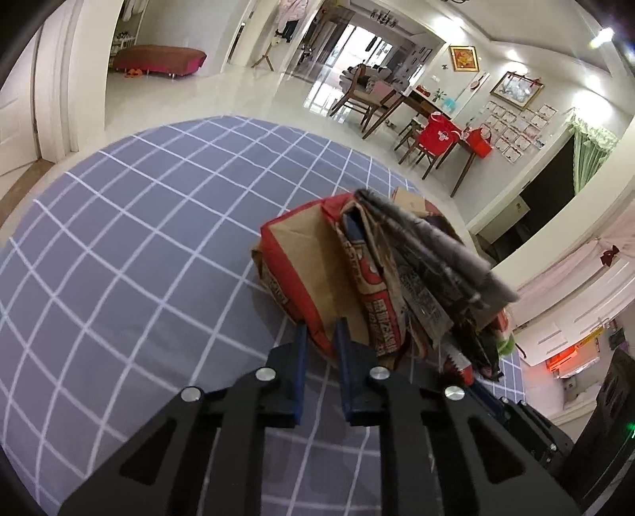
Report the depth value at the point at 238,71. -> Roughly 247.4 cm from the viewpoint.
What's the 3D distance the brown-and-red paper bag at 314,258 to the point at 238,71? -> About 377.1 cm apart.
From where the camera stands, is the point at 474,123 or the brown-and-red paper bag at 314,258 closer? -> The brown-and-red paper bag at 314,258 is closer.
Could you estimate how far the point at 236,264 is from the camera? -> Estimated at 14.5 cm.
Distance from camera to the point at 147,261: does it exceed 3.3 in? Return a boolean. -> True
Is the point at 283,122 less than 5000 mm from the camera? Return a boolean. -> True
